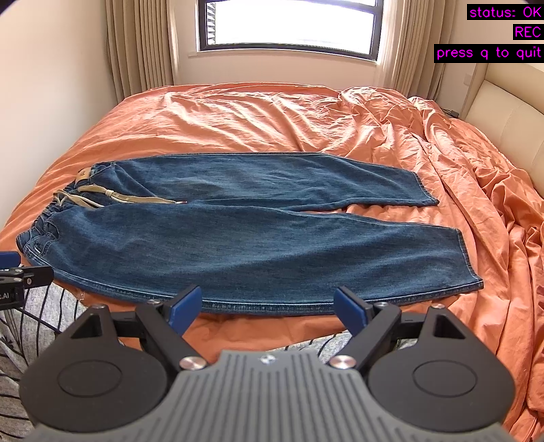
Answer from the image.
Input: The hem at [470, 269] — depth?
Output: 39.6 cm
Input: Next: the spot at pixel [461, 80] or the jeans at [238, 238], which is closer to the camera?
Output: the jeans at [238, 238]
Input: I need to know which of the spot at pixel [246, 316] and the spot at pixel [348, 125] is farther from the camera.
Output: the spot at pixel [348, 125]
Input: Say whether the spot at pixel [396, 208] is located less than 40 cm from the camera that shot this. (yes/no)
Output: no
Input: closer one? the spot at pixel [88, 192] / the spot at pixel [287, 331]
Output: the spot at pixel [287, 331]
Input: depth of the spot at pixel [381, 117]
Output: 89.4 cm
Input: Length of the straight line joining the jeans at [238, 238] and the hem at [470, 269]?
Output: 46.9 cm
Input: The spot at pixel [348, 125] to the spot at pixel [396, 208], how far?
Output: 43.4 cm
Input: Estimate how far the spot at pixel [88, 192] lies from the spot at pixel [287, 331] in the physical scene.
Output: 54.4 cm
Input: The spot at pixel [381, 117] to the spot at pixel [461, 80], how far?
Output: 135.0 cm
